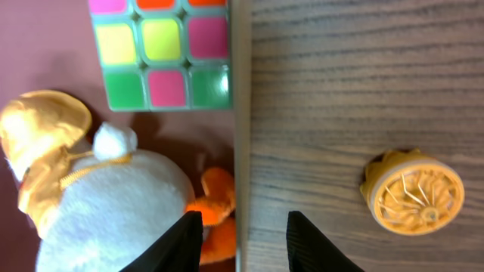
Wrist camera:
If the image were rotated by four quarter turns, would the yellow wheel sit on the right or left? right
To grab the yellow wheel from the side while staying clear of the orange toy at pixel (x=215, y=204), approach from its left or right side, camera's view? right
